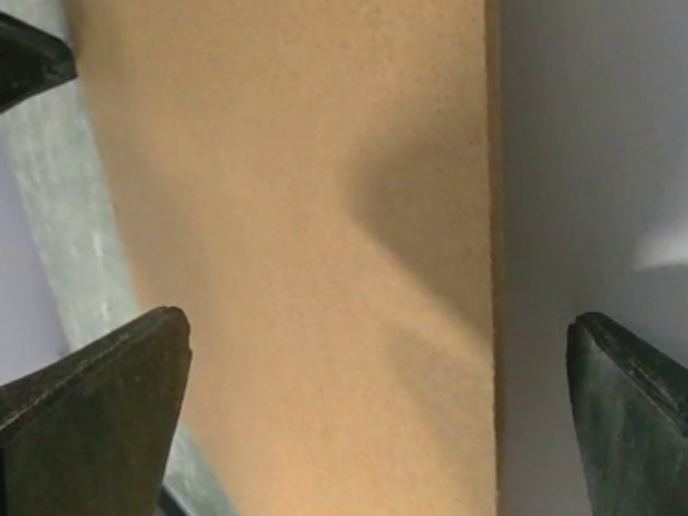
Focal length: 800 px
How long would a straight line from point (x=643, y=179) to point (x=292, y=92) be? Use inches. They're about 3.2 inches apart.
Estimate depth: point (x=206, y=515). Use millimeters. 496 millimeters, roughly.
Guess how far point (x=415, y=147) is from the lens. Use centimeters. Roughly 13.9 centimeters from the viewpoint.
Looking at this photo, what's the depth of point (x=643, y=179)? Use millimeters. 135 millimeters, roughly.
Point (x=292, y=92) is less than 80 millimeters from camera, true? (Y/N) N
